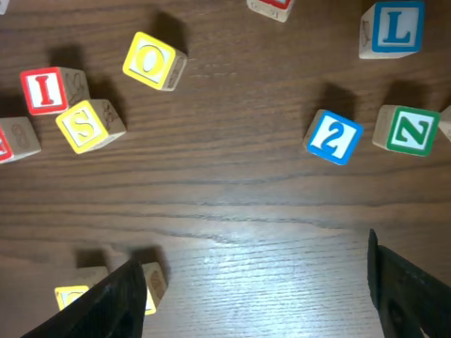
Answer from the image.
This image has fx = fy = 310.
What distance along the pointing axis separates the jaws from the yellow cube near column 92, row 126?
13.6 centimetres
Based on this wrist cam shot, is the yellow cube near column 92, row 126 left of where the TCP is now? Write 1 for yes and 0 for no.
1
